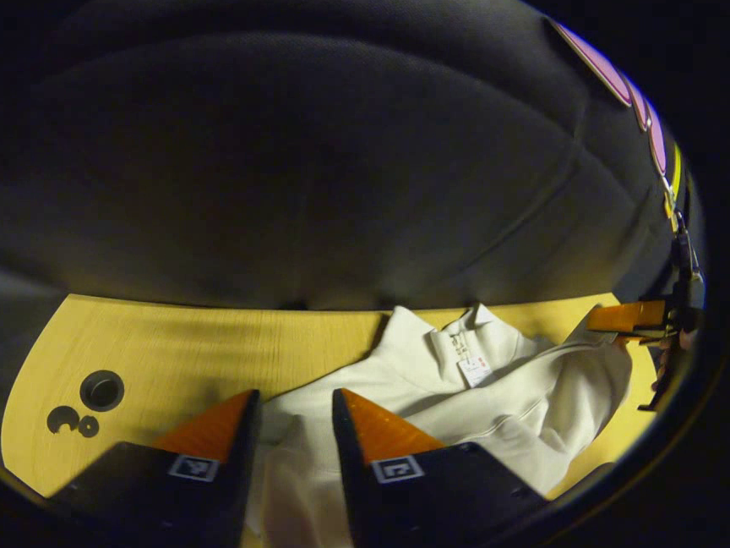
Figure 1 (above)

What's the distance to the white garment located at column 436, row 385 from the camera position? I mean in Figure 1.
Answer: Approx. 230 millimeters.
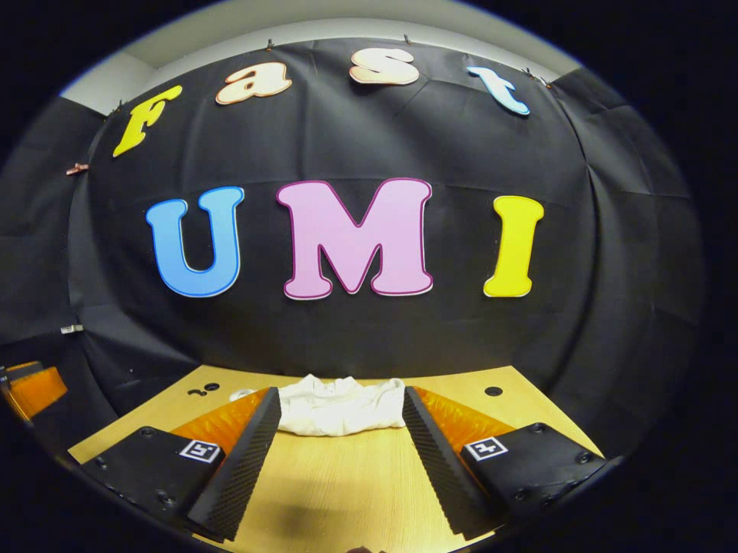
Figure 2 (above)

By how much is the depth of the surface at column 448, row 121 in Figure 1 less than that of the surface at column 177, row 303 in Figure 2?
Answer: 485 millimeters.
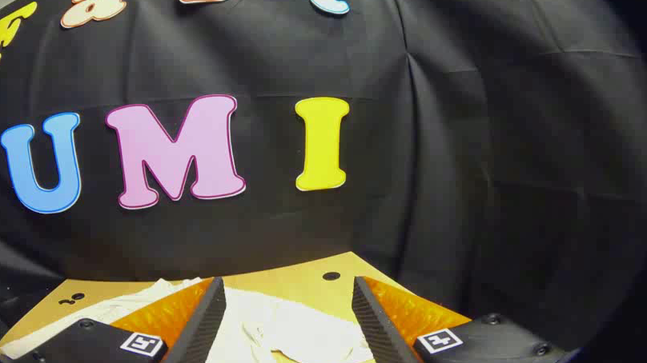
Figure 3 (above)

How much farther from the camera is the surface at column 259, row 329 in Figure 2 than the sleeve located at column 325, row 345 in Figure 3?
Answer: 194 millimeters.
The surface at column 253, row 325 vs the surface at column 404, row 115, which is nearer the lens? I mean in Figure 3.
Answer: The surface at column 253, row 325.
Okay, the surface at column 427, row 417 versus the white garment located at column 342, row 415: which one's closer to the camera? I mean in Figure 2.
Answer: The surface at column 427, row 417.
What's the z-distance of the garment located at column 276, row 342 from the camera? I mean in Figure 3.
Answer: Approx. 429 millimeters.
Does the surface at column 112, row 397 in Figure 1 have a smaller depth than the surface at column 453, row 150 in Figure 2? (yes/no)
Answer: Yes.
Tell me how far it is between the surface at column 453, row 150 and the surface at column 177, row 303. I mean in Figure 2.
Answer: Approx. 946 millimeters.
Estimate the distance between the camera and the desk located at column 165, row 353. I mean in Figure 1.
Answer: Approx. 187 millimeters.
